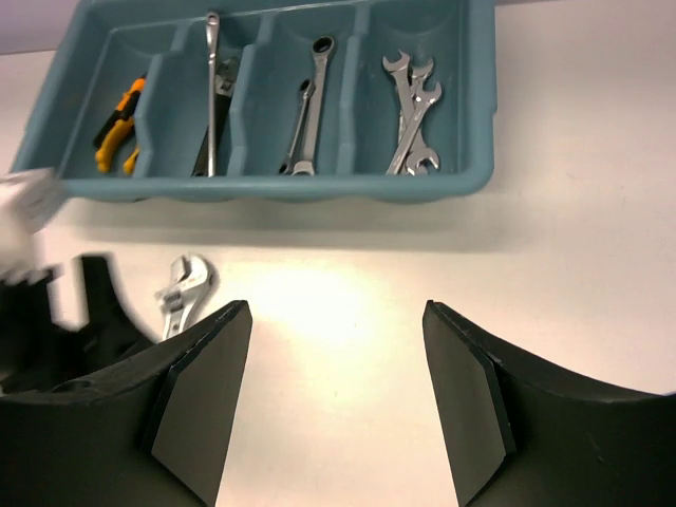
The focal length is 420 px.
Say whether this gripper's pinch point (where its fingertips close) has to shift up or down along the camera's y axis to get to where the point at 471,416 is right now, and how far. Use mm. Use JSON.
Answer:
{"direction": "down", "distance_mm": 17}

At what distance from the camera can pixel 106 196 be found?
42.7 centimetres

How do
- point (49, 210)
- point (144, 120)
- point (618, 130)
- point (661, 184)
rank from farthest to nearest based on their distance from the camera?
point (144, 120) → point (618, 130) → point (661, 184) → point (49, 210)

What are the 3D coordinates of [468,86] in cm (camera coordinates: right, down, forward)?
(12.4, -15.3, 38.2)

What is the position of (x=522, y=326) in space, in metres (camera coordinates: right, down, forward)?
(0.172, 0.069, 0.379)

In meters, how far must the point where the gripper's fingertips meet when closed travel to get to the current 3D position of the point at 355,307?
0.272

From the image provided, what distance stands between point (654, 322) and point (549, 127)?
21.7 centimetres

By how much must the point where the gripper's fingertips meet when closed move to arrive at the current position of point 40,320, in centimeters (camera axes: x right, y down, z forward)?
(-19.3, 2.4, 12.1)

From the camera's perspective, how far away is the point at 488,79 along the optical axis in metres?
0.368

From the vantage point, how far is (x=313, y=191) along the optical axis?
373 mm

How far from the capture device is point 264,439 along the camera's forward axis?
0.393 m

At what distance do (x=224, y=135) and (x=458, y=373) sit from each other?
47.5 cm

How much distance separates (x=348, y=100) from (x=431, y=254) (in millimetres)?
175

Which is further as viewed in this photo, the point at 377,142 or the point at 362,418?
the point at 377,142

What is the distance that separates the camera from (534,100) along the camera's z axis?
455 mm

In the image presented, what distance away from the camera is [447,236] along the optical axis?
42.4 centimetres

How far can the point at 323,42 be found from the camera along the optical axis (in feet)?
1.742

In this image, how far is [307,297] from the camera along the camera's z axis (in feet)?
1.420

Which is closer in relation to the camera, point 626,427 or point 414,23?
point 626,427

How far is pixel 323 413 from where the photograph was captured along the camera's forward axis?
39.0cm

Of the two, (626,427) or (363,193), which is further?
(363,193)

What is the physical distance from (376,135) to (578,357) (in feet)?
0.979

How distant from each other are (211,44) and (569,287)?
1.587 feet

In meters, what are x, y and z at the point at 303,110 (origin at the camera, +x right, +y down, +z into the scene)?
(-0.037, -0.169, 0.497)

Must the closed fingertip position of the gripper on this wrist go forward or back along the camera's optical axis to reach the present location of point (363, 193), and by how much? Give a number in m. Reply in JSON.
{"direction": "forward", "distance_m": 0.217}

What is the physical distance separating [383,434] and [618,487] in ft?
1.151

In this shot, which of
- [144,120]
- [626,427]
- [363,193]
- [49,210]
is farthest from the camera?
[144,120]
